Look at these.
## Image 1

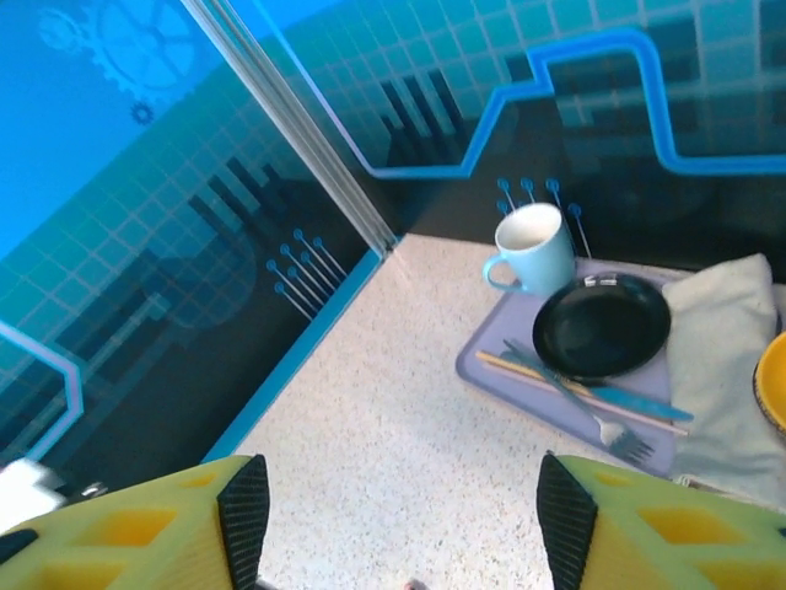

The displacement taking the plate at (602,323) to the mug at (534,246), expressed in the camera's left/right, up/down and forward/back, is 6cm left, 10cm up and 6cm forward.
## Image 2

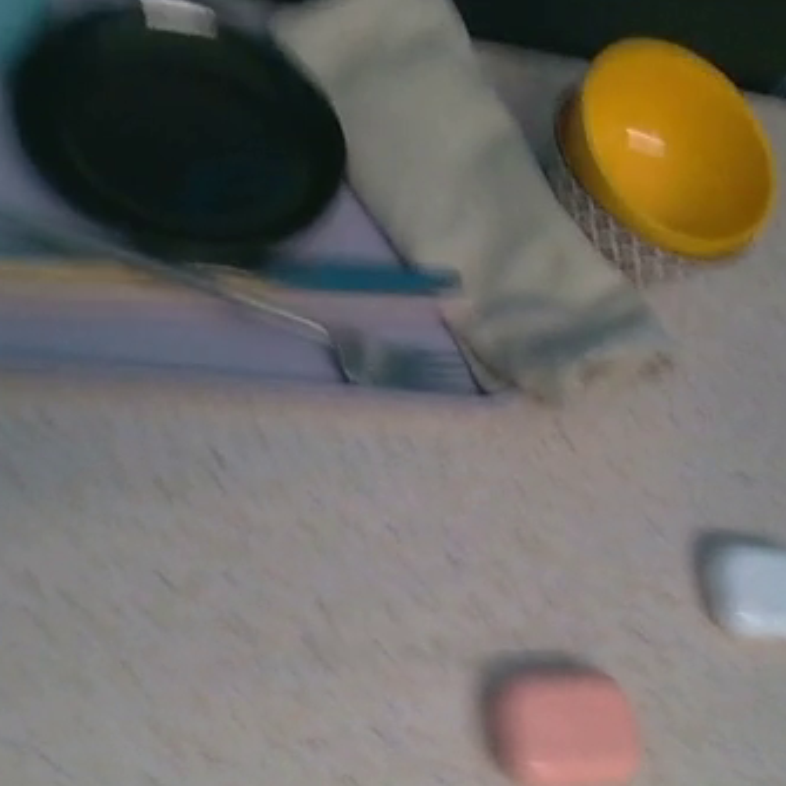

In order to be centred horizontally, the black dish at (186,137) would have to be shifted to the right.
